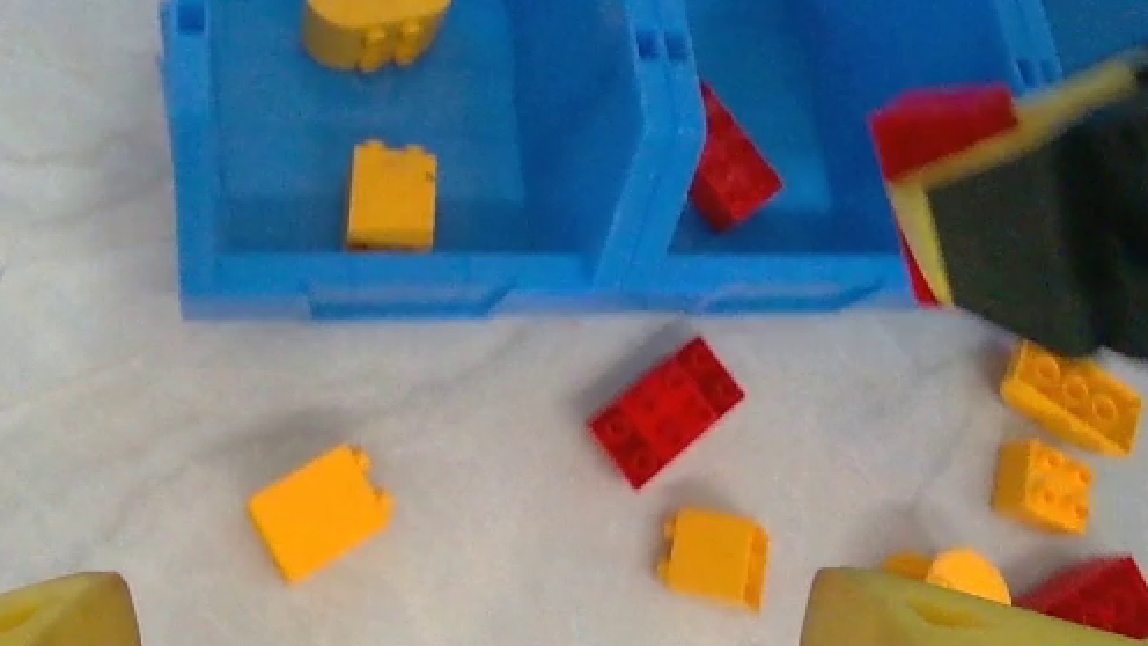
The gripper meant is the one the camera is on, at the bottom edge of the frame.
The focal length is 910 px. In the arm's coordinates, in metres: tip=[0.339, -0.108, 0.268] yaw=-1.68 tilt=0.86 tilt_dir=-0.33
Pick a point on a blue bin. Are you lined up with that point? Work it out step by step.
Blue bin: pixel (406, 281)
Where the gripper would land, going straight down: (283, 632)
Offset right in the picture ~ 0.029 m
Offset up in the picture ~ 0.111 m
Picture right, in the arm's axes = (cos(yaw), sin(yaw)) = (cos(-1.68), sin(-1.68)) = (-0.109, -0.994)
Picture up, in the arm's axes = (-sin(yaw), cos(yaw)) = (0.994, -0.109)
Move = offset right * picture right + offset up * picture up = 0.029 * (-0.109, -0.994) + 0.111 * (0.994, -0.109) = (0.107, -0.041) m
Target = tip + move = (0.339, -0.108) + (0.107, -0.041) = (0.446, -0.149) m
Length of the move = sqrt(0.107**2 + (-0.041)**2) = 0.115 m
Lined up (within 0.02 m)? 0.115 >= 0.02, so no
